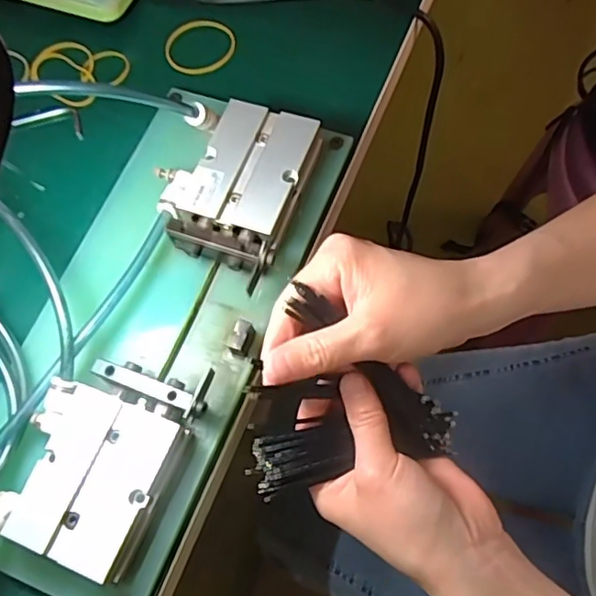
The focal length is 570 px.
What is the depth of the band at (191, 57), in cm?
37.2
